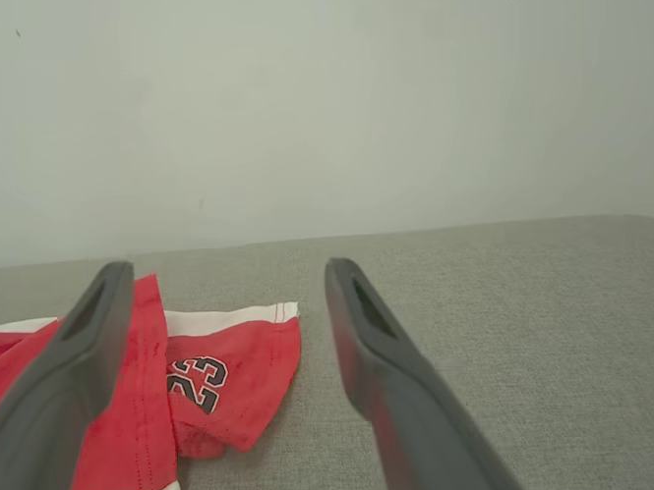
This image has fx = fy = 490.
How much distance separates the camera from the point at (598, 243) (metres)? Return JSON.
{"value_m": 0.450}
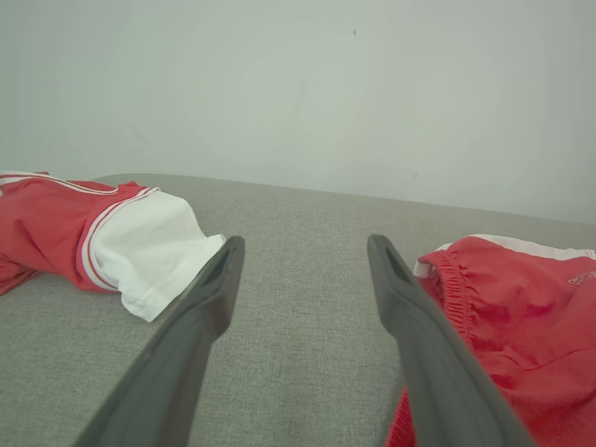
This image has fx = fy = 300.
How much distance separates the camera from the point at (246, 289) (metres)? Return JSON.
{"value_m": 0.260}
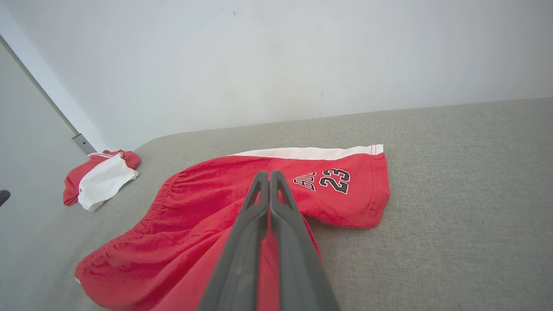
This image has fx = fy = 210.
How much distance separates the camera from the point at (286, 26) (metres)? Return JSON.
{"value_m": 0.510}
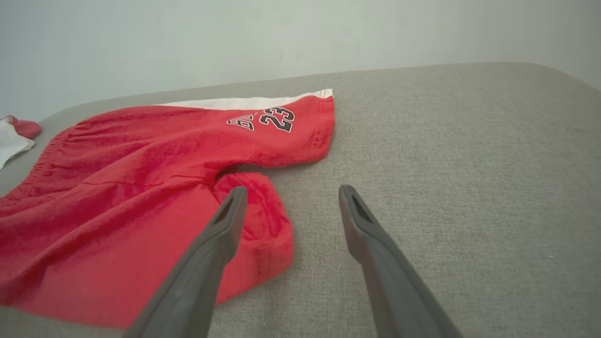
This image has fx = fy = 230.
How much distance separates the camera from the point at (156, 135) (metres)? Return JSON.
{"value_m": 0.249}
